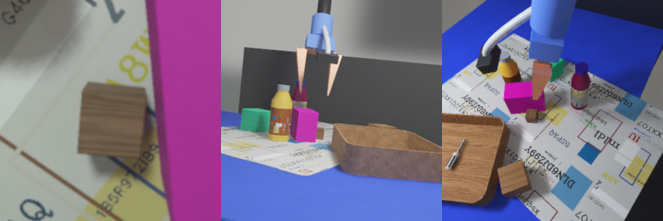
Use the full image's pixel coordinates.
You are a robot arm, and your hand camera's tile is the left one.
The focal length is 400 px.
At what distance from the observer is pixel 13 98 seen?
0.214m

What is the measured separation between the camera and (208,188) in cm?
13.8

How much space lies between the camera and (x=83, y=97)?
0.182m

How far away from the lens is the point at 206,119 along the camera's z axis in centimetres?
13.3

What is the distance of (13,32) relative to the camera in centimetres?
20.7
